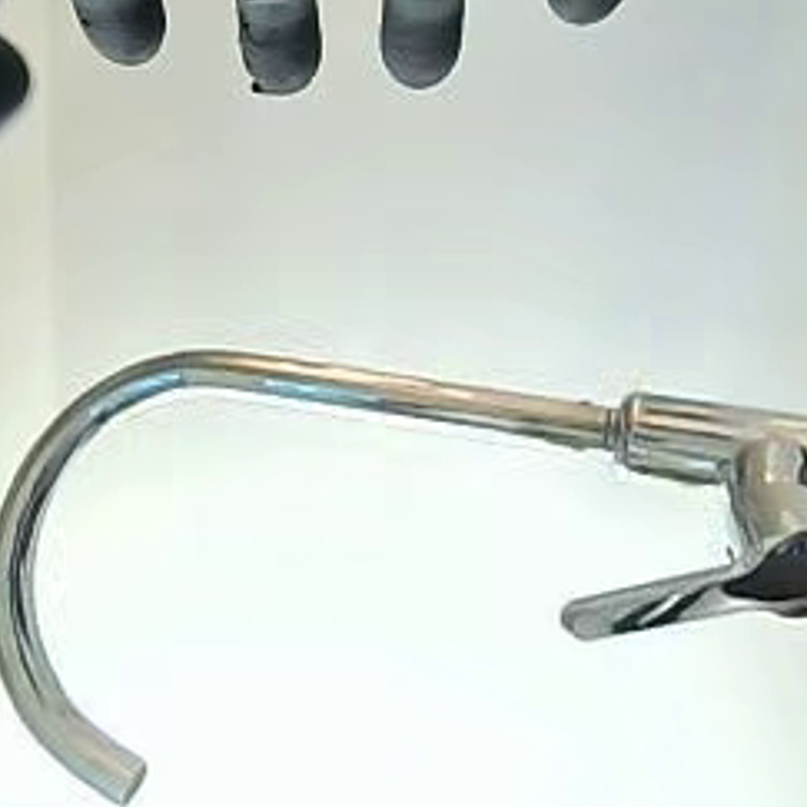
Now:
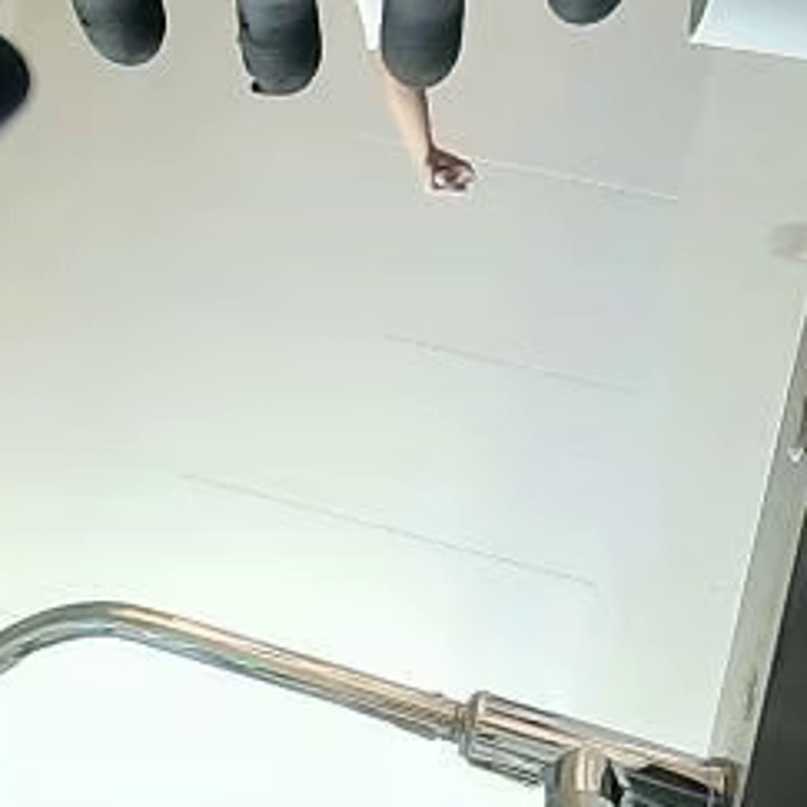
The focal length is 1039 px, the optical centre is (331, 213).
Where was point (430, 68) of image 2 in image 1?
on the gripper
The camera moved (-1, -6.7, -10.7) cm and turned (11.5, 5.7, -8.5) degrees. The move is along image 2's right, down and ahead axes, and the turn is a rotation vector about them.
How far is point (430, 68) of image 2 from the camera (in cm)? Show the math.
Match in image 1: it moves with the camera, so can't triangulate
Depth by eye ≈ 18.2 cm
